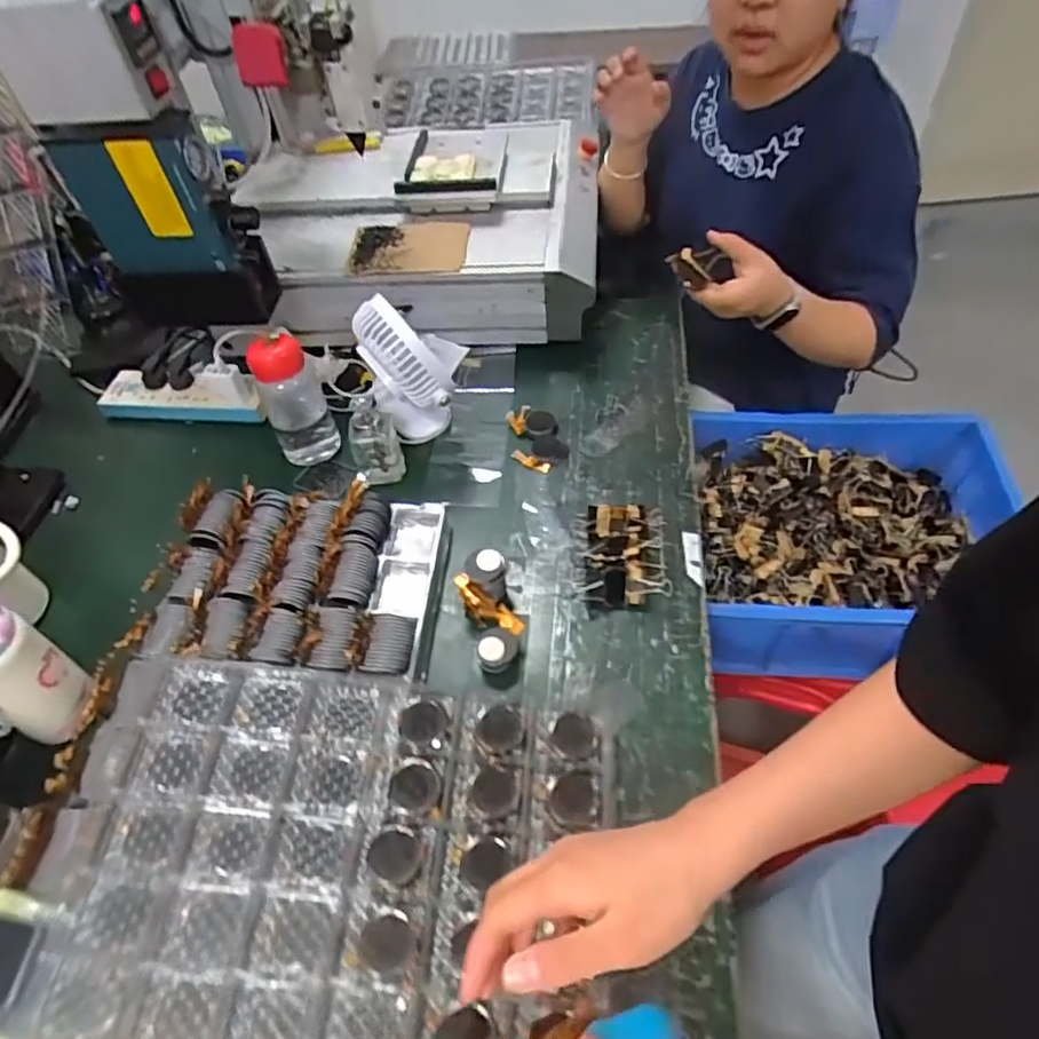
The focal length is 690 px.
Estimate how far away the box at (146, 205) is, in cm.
84.3
